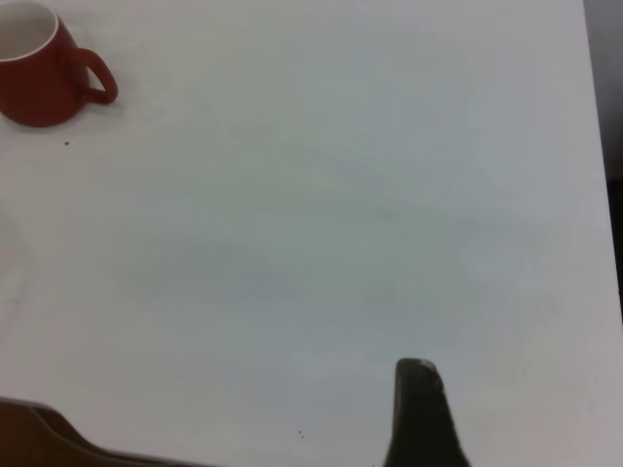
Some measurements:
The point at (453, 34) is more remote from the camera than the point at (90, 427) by 7.7 inches.
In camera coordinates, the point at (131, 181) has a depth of 21.8 inches.
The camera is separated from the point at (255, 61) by 24.6 inches.
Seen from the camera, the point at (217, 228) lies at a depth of 21.0 inches.
